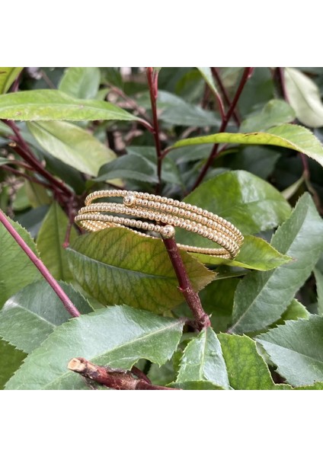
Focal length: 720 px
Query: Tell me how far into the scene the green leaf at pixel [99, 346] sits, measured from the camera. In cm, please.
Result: Roughly 26.1 cm from the viewpoint.
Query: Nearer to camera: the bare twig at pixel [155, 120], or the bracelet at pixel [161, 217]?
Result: The bracelet is in front.
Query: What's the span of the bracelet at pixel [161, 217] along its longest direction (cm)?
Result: Approximately 6.2 cm.
